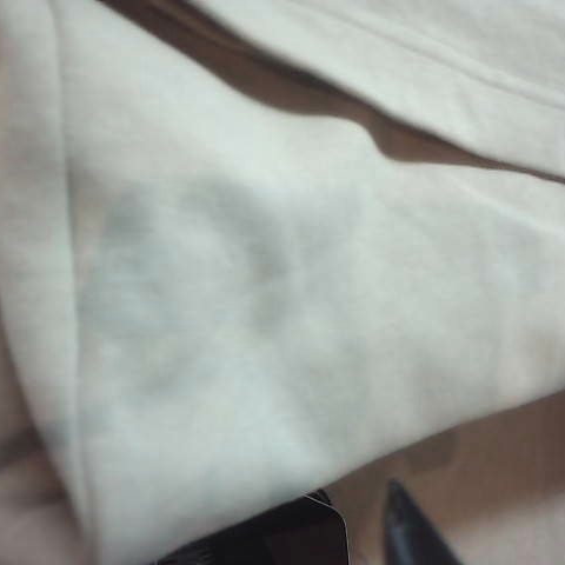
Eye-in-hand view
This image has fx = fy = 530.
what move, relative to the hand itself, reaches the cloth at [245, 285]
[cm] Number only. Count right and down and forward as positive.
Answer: [-0.2, -3.0, 2.4]
